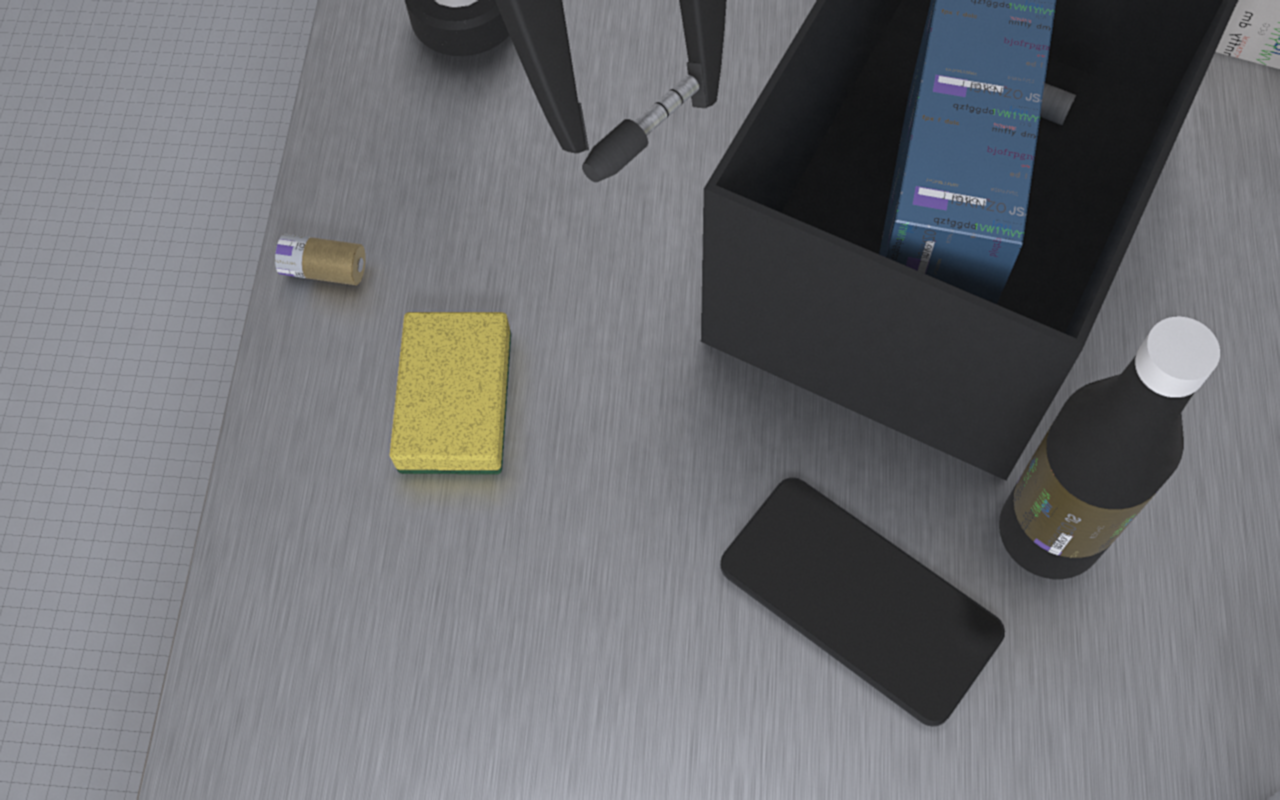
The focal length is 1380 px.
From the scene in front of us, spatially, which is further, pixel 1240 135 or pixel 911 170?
pixel 1240 135

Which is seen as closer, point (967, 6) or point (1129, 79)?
point (967, 6)

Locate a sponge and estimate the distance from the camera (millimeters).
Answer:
(451,393), 809 millimeters

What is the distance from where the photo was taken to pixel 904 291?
0.682m

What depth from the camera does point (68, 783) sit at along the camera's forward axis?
152.3cm

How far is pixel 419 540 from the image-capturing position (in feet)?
2.621

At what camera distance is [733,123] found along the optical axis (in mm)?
914

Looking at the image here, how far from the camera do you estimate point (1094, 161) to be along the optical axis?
889 mm

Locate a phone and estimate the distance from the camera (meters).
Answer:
(863, 600), 0.767 meters

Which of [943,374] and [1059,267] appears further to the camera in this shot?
[1059,267]

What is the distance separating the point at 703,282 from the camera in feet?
2.554

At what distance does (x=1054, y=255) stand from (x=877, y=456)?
0.587 ft

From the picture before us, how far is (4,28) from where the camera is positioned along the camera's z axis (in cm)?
197.1

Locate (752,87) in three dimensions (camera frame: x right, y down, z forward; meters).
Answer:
(0.076, -0.210, 0.925)

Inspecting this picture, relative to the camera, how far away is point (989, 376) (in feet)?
2.333

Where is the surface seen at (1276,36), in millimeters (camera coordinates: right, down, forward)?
(414, -236, 894)

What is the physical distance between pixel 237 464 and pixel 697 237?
12.47 inches

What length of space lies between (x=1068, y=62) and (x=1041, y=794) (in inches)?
18.89

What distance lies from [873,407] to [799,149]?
0.168 m
